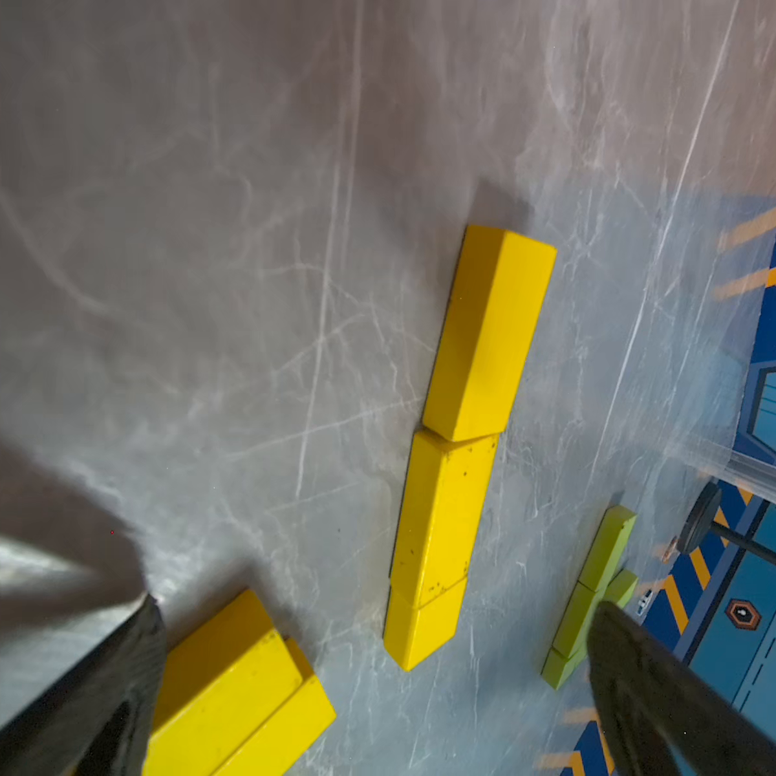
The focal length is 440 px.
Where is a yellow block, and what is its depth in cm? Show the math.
Pixel: (504, 268)
Edges: (461, 440), (513, 233)
Apparent span = √((513 − 461)² + (440 − 233)²) = 213 px
True span ≈ 6.0 cm
Distance from the camera = focal length × true span / apparent span = 440 × 6.0 / 213 = 12.4 cm
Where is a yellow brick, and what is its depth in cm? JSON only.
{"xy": [233, 674], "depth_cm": 10.5}
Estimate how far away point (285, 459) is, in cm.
11.2
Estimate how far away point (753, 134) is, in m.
0.265
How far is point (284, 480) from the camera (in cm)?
11.4
